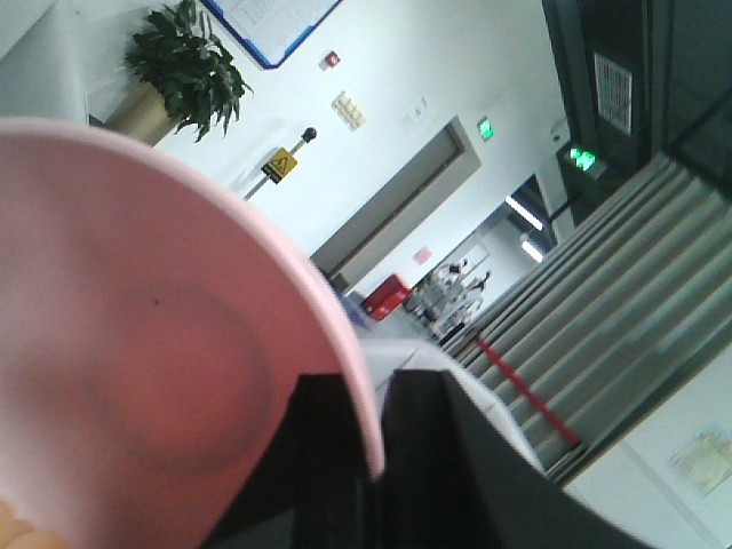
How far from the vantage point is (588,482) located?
2.814 meters

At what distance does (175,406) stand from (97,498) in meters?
0.031

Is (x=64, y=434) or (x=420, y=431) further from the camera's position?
(x=64, y=434)

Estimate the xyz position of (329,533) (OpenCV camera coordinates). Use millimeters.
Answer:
(-4, 35, 73)

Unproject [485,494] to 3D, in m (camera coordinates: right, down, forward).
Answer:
(0.016, 0.031, 0.074)

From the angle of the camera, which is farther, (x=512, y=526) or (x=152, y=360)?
(x=152, y=360)

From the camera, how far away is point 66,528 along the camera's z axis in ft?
0.485

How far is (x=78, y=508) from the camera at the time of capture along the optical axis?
0.150m

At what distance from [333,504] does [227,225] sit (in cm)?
6.8

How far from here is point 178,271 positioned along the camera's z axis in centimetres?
14.4

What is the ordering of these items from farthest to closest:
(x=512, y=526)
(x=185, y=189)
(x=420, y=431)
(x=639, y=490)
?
(x=639, y=490) > (x=185, y=189) > (x=420, y=431) > (x=512, y=526)

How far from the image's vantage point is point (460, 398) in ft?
0.334

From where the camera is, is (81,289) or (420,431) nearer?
(420,431)

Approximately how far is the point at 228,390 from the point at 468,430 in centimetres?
8.4

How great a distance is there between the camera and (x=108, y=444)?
15.6 cm

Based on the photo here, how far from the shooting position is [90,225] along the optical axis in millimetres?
134

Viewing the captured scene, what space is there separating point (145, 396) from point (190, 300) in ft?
0.102

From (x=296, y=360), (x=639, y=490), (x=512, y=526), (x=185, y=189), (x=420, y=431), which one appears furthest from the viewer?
(x=639, y=490)

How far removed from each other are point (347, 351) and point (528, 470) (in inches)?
1.41

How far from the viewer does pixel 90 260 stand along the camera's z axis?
0.464 feet

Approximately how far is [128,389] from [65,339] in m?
0.021

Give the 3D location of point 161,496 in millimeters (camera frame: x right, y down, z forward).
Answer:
(-55, 64, 154)

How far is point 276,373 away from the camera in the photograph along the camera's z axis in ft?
0.490
